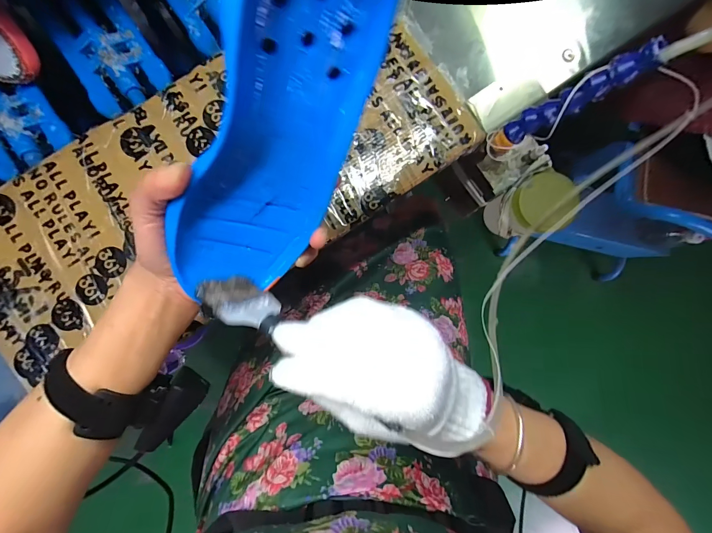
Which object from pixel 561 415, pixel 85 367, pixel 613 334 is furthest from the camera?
pixel 613 334

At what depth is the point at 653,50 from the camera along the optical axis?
25.0 centimetres

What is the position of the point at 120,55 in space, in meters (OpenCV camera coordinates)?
(-0.282, -0.252, 0.395)

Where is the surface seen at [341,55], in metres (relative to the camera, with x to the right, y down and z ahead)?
(-0.007, -0.110, 0.172)

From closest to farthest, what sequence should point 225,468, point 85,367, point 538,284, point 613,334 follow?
1. point 85,367
2. point 225,468
3. point 613,334
4. point 538,284

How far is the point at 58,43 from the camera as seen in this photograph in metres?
0.398

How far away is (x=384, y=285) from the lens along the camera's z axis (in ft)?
1.685

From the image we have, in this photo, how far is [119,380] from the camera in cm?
24.3

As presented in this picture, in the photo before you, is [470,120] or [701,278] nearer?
[470,120]

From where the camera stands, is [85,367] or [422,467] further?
[422,467]

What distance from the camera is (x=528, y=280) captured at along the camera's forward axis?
137.7 centimetres

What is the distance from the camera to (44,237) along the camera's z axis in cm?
36.0

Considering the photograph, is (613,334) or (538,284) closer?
(613,334)

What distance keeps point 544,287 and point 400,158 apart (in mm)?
1203

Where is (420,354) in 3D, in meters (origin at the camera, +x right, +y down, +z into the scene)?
(0.038, 0.052, 0.194)

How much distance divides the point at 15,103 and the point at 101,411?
1.326ft

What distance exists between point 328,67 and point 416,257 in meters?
0.397

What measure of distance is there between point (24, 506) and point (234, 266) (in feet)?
0.695

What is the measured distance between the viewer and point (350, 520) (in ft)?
0.712

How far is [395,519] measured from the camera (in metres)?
0.223

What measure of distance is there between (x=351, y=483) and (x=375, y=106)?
37.9 cm

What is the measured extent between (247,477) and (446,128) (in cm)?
42.5

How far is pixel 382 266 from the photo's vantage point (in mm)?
526
